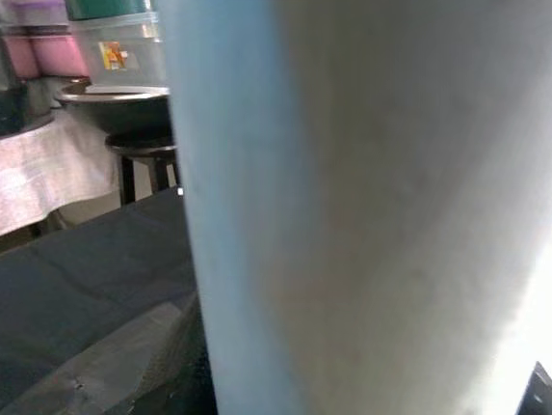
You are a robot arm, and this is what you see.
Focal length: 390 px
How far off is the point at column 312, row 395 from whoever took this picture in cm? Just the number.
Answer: 6.1
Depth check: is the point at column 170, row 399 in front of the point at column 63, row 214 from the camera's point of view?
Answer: yes
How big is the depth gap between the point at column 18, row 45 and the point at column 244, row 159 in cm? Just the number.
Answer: 74.1
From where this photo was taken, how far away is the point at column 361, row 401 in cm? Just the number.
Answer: 6.1
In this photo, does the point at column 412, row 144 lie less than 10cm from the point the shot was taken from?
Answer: yes
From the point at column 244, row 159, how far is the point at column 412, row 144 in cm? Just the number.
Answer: 2.1
